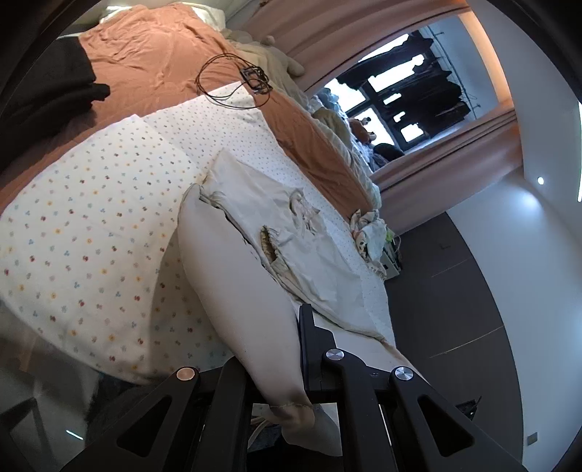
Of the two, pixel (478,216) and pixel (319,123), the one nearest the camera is pixel (319,123).
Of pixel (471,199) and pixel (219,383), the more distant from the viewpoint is pixel (471,199).
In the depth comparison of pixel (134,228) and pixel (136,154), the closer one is pixel (134,228).
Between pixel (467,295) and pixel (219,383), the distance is 78.4 inches.
